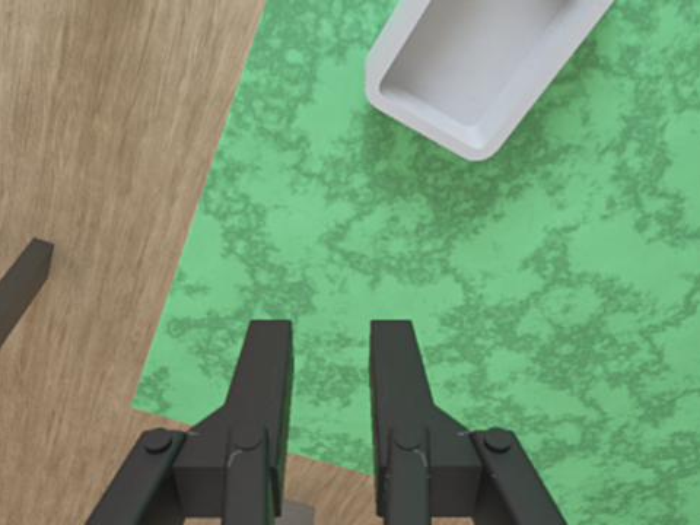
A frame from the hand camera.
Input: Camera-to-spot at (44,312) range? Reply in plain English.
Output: Looking through the camera, the spot at (44,312) is about 161.9 centimeters away.
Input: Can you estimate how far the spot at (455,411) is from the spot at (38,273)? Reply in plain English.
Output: The spot at (455,411) lies at a distance from the spot at (38,273) of about 119.2 centimeters.
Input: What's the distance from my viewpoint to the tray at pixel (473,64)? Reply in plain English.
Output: The depth at the tray at pixel (473,64) is 39.1 centimeters.
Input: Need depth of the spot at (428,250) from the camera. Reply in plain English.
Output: Looking through the camera, the spot at (428,250) is about 47.3 centimeters away.
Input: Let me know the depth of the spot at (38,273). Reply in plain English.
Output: The range from the camera to the spot at (38,273) is 144.1 centimeters.
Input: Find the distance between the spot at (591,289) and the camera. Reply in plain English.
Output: From the viewpoint of this photo, the spot at (591,289) is 49.3 centimeters away.
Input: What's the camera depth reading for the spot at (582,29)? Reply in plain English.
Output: The depth of the spot at (582,29) is 34.5 centimeters.
